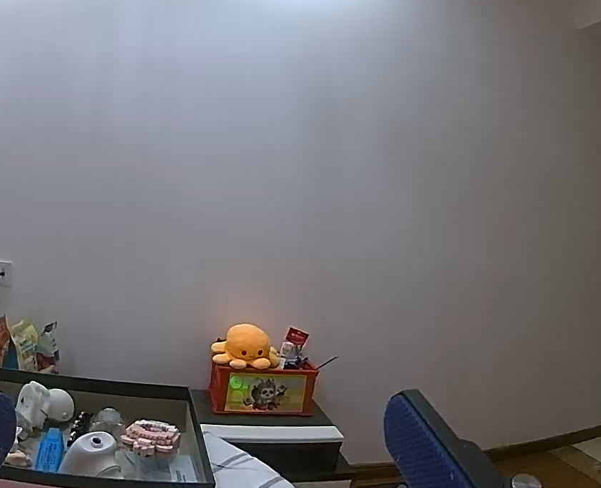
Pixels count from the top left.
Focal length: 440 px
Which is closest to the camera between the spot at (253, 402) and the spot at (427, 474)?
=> the spot at (427, 474)
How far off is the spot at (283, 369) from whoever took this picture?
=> 1.4 m
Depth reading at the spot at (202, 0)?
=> 1.4 m
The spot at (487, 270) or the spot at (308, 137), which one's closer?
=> the spot at (308, 137)
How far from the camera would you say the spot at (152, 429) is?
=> 0.4 m
